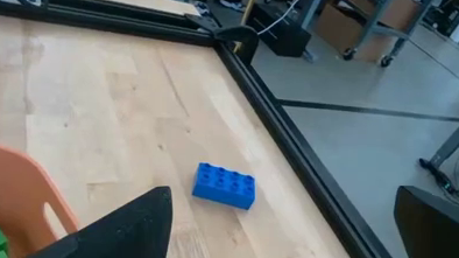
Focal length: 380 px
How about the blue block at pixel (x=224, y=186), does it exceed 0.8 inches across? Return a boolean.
True
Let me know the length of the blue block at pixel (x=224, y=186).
Approximately 2.4 inches
